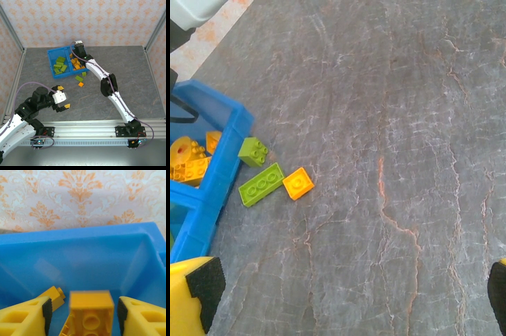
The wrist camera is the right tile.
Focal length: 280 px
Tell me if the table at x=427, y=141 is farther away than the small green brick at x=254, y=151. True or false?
False

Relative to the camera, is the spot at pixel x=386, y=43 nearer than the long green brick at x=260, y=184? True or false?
False

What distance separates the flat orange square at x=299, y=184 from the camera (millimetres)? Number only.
354

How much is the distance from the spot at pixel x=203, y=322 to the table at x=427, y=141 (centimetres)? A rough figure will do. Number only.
30

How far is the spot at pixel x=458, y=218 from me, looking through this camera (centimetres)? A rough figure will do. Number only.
27

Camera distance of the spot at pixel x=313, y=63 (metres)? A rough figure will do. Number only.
0.50

